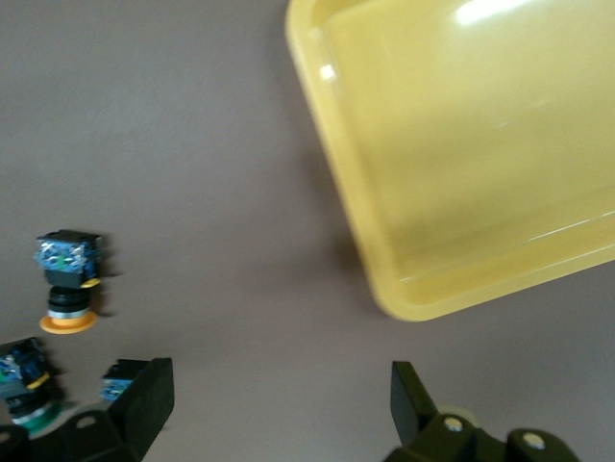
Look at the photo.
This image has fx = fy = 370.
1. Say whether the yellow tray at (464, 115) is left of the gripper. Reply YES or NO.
NO
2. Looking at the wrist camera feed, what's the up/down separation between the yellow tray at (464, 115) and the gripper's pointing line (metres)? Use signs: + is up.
+0.135
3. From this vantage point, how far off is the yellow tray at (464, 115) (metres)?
0.285
